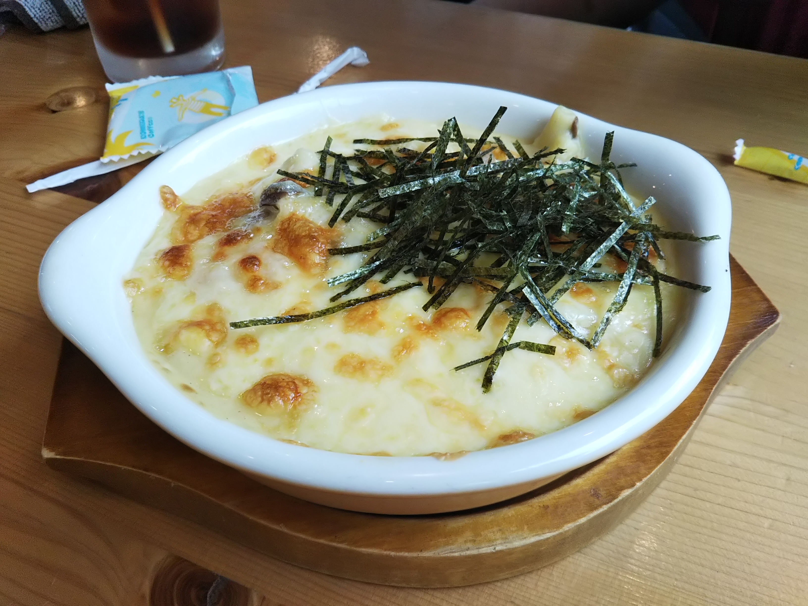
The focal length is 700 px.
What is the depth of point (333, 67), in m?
0.338
